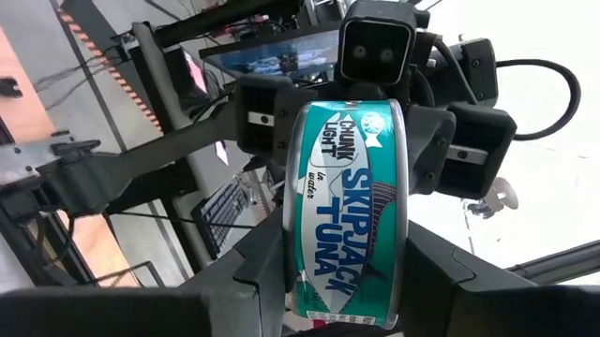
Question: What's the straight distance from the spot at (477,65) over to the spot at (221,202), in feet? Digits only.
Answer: 2.8

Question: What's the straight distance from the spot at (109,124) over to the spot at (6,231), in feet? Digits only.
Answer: 5.8

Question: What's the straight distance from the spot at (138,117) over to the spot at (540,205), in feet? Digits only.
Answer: 11.6

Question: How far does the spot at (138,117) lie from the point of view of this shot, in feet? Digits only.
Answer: 7.4

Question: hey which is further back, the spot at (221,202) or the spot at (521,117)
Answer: spot at (521,117)

